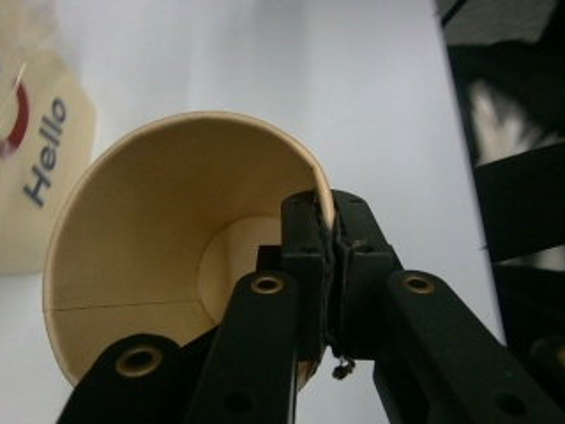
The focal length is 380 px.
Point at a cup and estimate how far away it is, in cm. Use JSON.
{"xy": [165, 239], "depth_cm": 17.2}
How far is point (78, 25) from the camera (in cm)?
32.2
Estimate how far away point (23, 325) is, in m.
0.242
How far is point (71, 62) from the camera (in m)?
0.310
